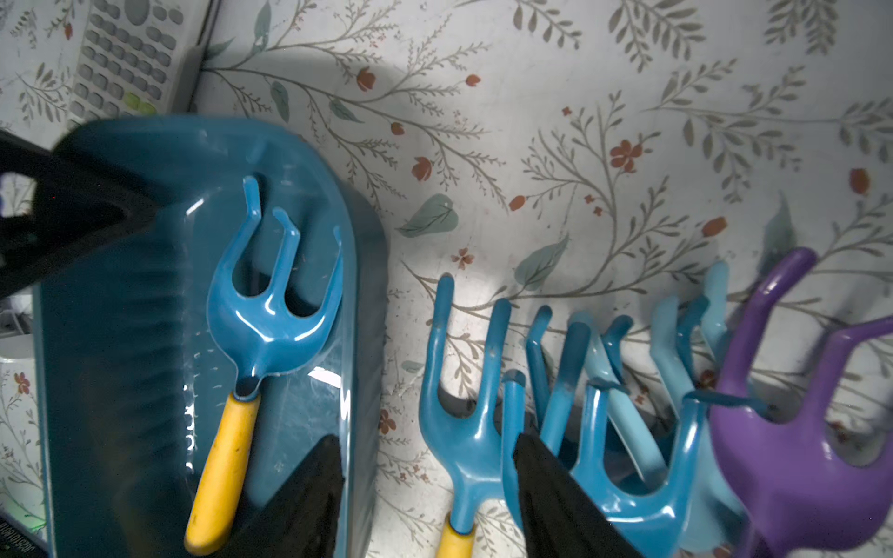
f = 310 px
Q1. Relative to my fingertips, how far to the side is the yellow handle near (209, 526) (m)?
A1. 0.135 m to the left

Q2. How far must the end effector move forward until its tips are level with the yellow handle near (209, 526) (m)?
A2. 0.041 m

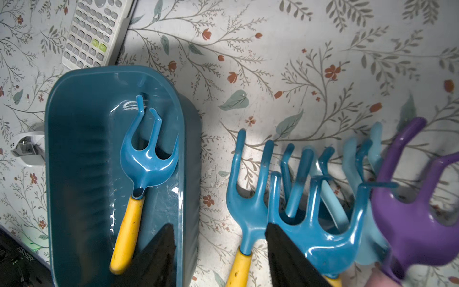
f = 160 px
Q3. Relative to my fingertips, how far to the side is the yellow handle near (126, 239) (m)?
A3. 0.123 m to the left

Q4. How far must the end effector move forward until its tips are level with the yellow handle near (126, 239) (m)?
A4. 0.067 m

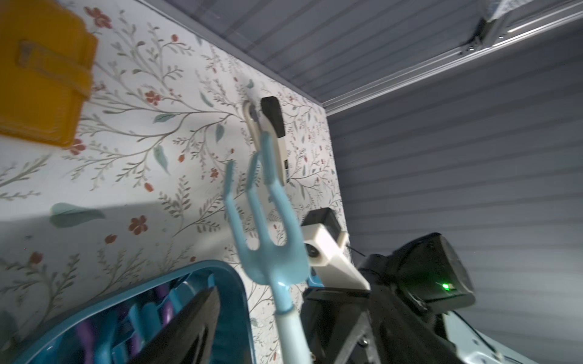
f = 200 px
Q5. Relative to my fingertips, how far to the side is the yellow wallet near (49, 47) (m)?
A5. 0.179 m to the left

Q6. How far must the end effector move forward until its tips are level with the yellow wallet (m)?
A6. 0.116 m

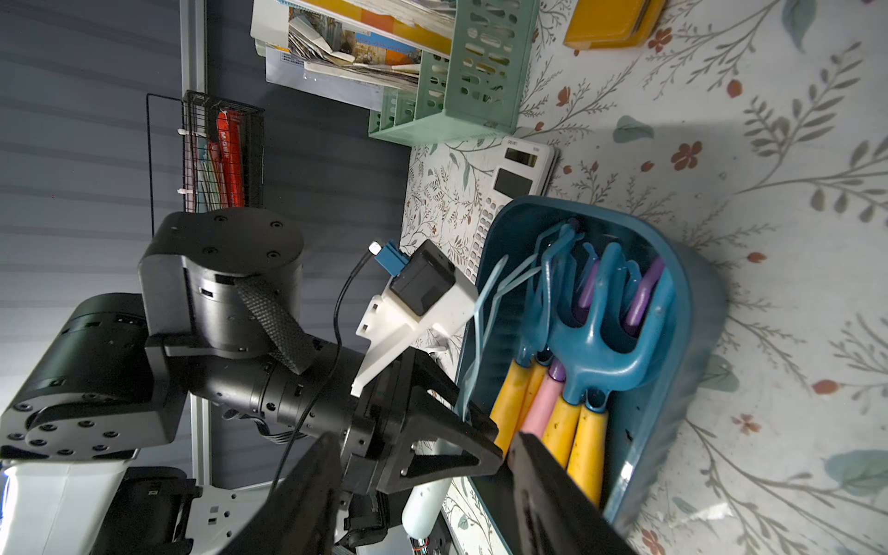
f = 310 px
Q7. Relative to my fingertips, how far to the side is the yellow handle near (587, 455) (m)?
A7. 0.110 m to the right

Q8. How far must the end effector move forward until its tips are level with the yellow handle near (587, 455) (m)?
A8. 0.081 m

